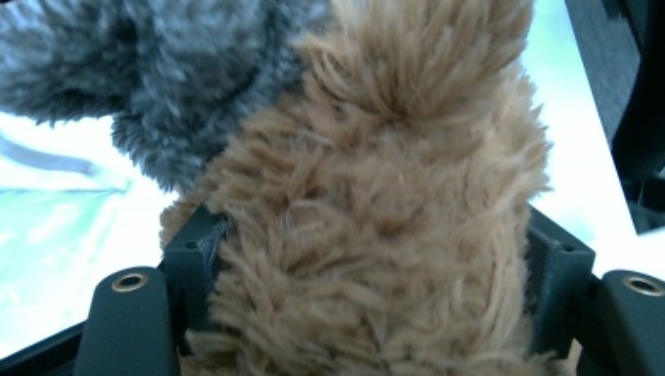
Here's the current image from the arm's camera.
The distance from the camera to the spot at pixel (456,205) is 7 cm.
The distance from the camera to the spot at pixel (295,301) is 7 cm.
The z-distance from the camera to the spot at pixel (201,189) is 9 cm.
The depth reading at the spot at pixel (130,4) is 7 cm.
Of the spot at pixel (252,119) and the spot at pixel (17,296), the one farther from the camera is the spot at pixel (17,296).
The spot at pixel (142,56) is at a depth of 8 cm.
